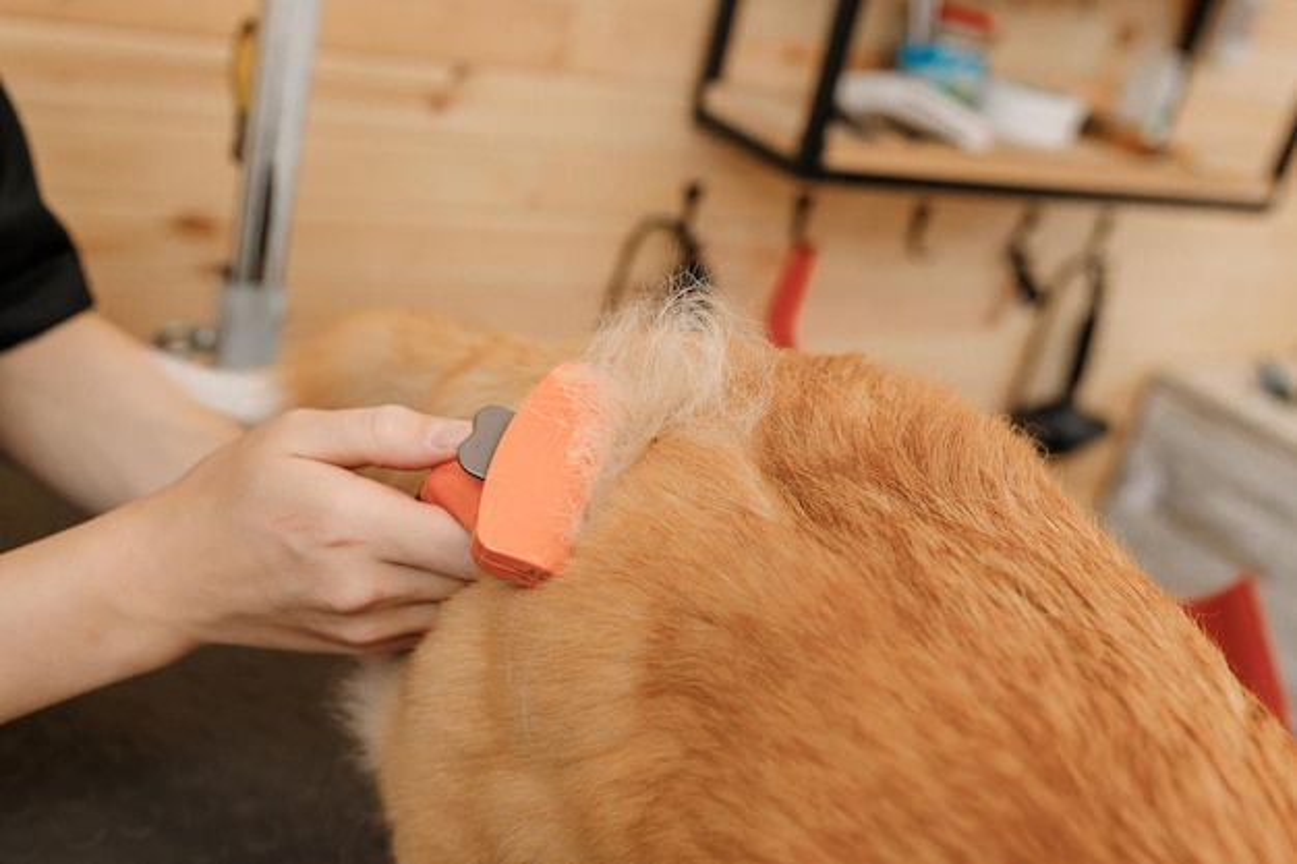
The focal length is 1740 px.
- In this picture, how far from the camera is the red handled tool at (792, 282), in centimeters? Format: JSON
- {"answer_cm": 143.5}
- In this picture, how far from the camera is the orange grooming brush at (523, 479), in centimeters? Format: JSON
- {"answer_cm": 80.3}
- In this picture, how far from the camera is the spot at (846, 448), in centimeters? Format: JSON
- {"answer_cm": 81.0}
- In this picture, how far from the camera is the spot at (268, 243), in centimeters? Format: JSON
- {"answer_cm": 106.1}
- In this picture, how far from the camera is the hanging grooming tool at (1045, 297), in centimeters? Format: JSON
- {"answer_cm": 169.3}
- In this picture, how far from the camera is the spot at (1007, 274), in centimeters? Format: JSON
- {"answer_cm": 166.9}
